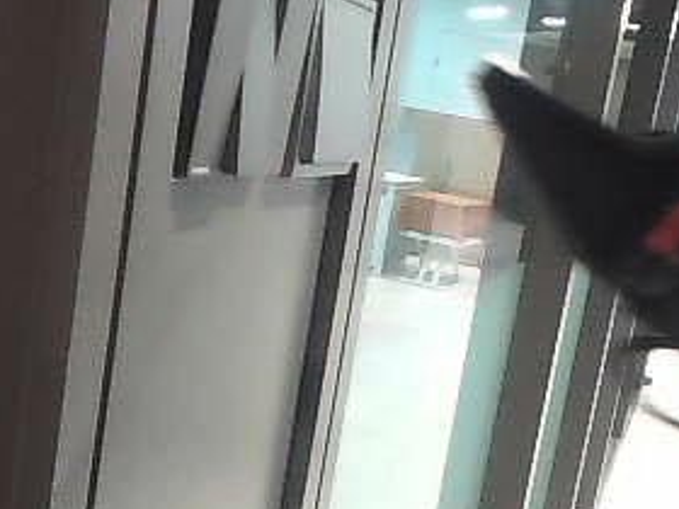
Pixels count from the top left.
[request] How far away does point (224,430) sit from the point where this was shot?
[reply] Around 0.443 metres
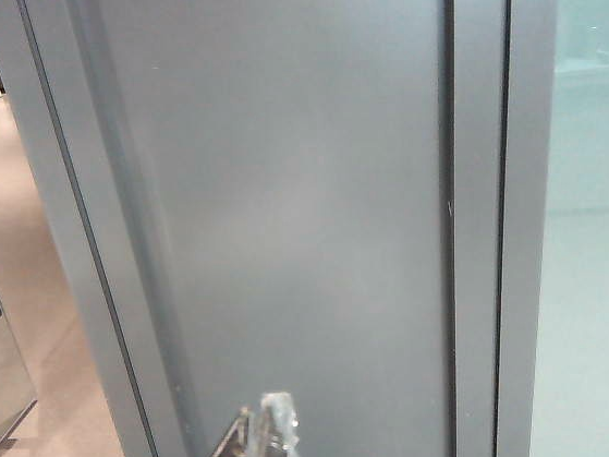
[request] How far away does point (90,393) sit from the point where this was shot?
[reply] Around 1.651 metres
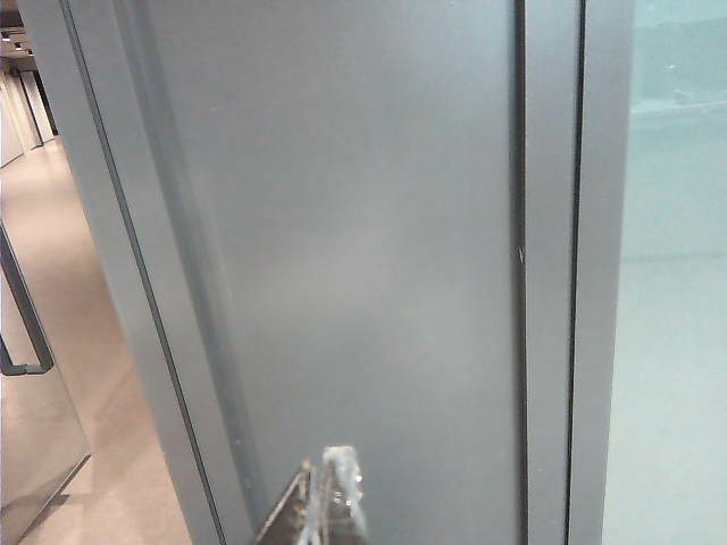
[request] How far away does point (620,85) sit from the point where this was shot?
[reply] Around 0.251 metres
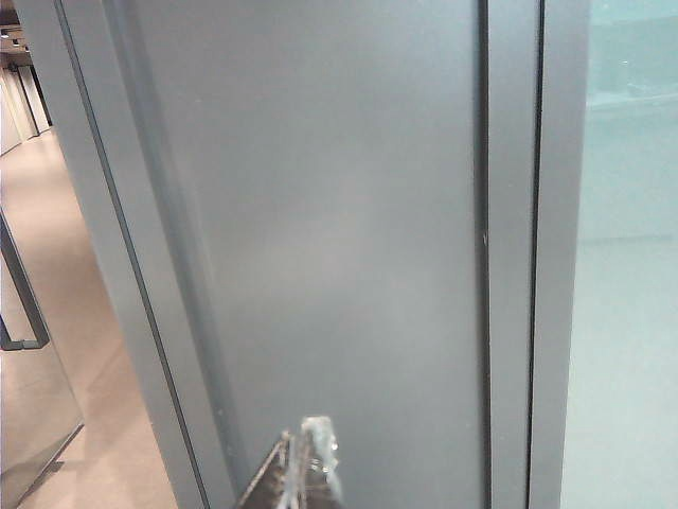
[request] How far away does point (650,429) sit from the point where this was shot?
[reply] Around 0.379 metres
